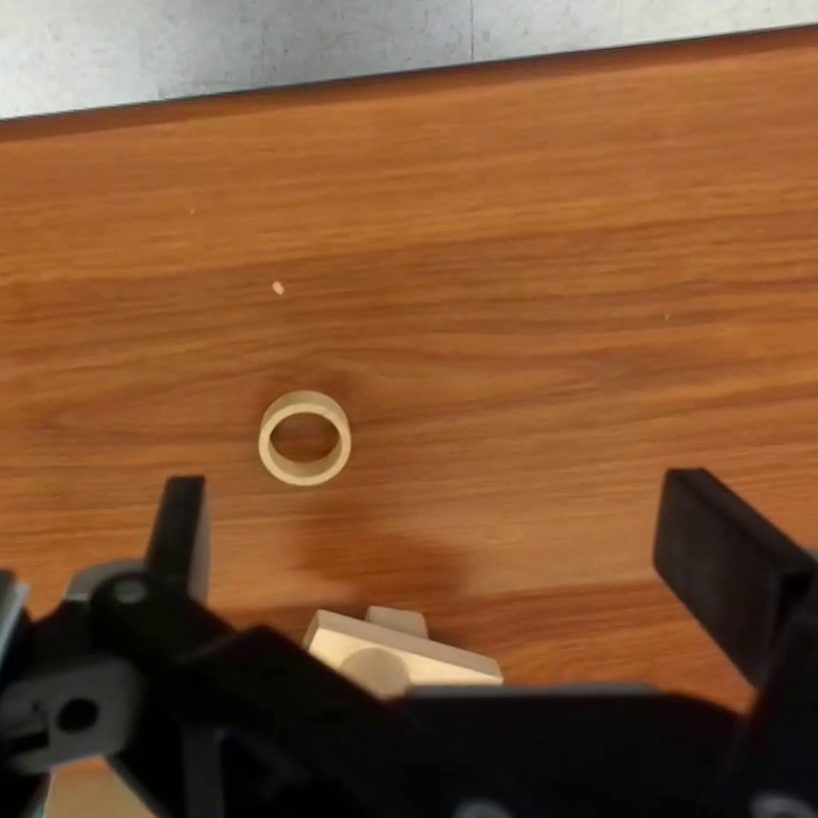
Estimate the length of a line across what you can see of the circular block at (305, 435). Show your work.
Real span ≈ 4.4 cm
Edge pixels: (305, 390), (305, 486)
Span in the image = 486 − 390 = 96 px
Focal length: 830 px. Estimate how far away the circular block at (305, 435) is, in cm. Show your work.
Depth = focal length × real span ÷ span in the image = 830 × 4.4 ÷ 96 = 38.0 cm
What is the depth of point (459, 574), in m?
0.409
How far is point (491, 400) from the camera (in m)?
0.373
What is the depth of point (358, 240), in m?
0.347
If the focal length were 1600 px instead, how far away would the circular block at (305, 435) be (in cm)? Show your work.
Depth = focal length × real span ÷ span in the image = 1600 × 4.4 ÷ 96 = 73.3 cm
